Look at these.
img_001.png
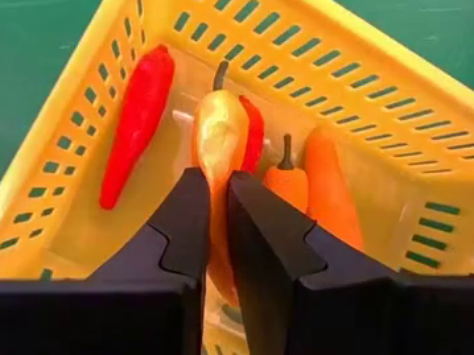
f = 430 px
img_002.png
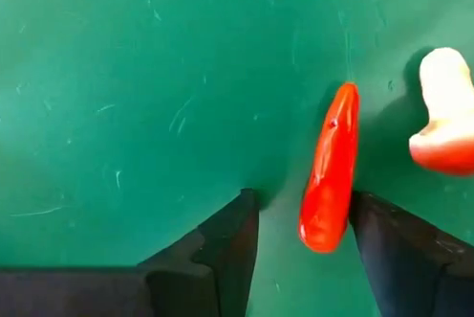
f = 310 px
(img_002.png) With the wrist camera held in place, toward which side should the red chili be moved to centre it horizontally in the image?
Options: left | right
left

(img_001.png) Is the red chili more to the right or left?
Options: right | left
left

